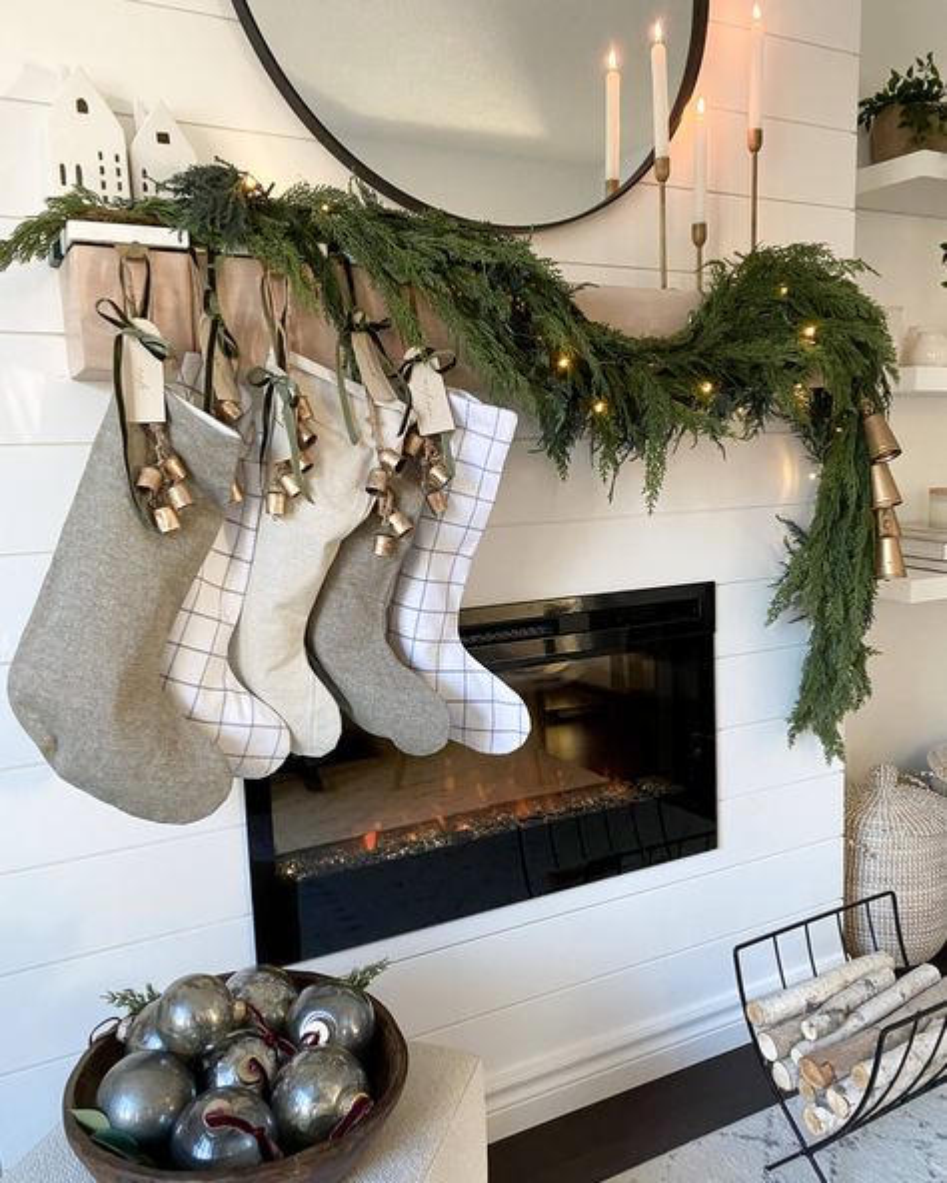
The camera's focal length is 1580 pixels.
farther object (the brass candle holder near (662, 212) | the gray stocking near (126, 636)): brass candle holder
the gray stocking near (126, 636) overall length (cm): 50
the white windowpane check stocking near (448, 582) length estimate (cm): 49
